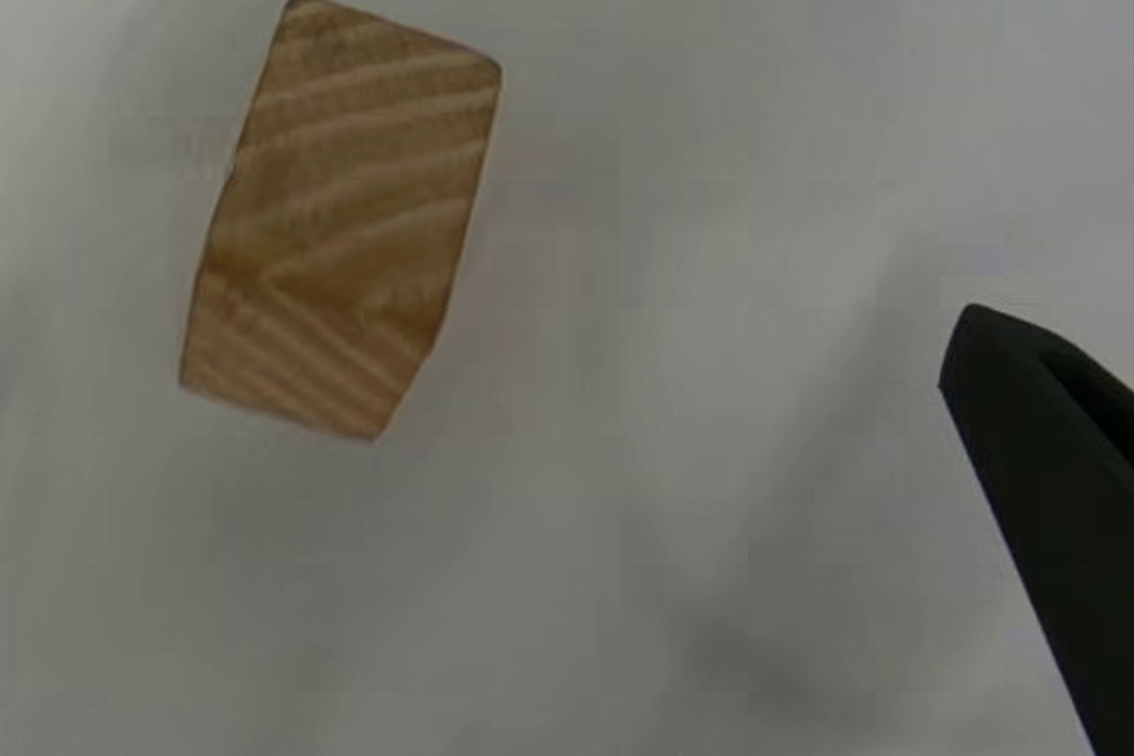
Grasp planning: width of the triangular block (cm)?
2.5 centimetres
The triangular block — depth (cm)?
13.2 centimetres
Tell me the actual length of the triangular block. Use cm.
4.8 centimetres
